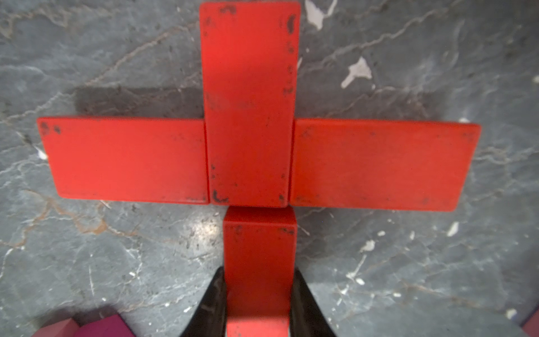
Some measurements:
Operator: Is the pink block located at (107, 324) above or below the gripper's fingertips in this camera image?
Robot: Below
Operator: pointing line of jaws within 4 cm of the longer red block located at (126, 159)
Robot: No
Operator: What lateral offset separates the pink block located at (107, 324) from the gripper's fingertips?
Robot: 8.9 cm left
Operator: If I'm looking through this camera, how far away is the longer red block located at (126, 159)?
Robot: Around 7.0 cm
